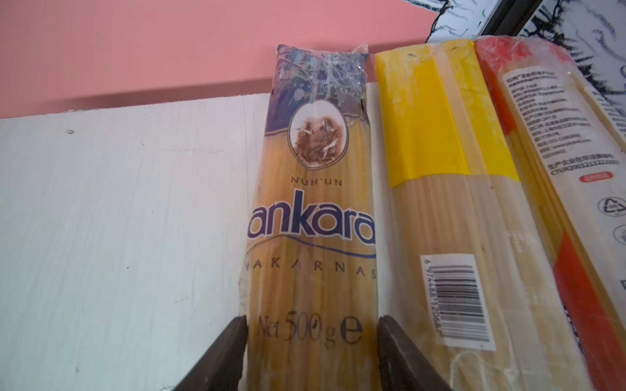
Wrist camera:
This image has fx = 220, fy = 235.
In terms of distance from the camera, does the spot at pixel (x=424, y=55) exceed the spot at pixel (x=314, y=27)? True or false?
false

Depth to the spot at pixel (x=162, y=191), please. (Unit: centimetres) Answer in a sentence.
The camera is separated from the spot at pixel (x=162, y=191) by 15.6 cm.

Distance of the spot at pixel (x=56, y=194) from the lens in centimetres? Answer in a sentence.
The spot at pixel (x=56, y=194) has a depth from the camera of 15.5 cm.

